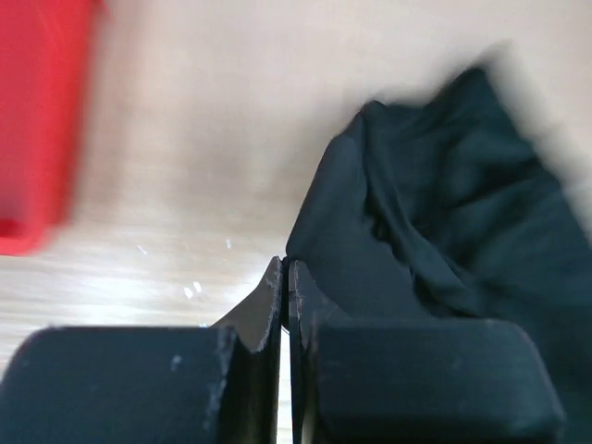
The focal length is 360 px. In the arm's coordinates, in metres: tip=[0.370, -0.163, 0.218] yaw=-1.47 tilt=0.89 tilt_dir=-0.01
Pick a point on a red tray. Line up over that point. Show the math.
Red tray: pixel (38, 191)
Spot straight below the gripper: (261, 242)
Offset right in the picture ≈ -0.164 m
Offset up in the picture ≈ 0.042 m
Picture right, in the arm's axes = (cos(yaw), sin(yaw)) = (cos(-1.47), sin(-1.47)) = (0.101, -0.995)
Picture up, in the arm's axes = (-sin(yaw), cos(yaw)) = (0.995, 0.101)
Move = offset right * picture right + offset up * picture up = -0.164 * (0.101, -0.995) + 0.042 * (0.995, 0.101) = (0.025, 0.167) m
New position = tip + move = (0.370, -0.163) + (0.025, 0.167) = (0.395, 0.004) m
Distance to move = sqrt(0.025^2 + 0.167^2) = 0.169 m
Lined up already (within 0.02 m)? 0.169 >= 0.02, so no
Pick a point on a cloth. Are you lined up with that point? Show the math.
Cloth: pixel (435, 215)
Spot straight below the gripper: (261, 242)
Offset right in the picture ≈ 0.178 m
Offset up in the picture ≈ 0.028 m
Picture right, in the arm's axes = (cos(yaw), sin(yaw)) = (cos(-1.47), sin(-1.47)) = (0.101, -0.995)
Picture up, in the arm's axes = (-sin(yaw), cos(yaw)) = (0.995, 0.101)
Move = offset right * picture right + offset up * picture up = 0.178 * (0.101, -0.995) + 0.028 * (0.995, 0.101) = (0.046, -0.174) m
New position = tip + move = (0.370, -0.163) + (0.046, -0.174) = (0.416, -0.337) m
Distance to move = sqrt(0.046^2 + (-0.174)^2) = 0.180 m
Lined up (within 0.02 m)? 0.180 >= 0.02, so no
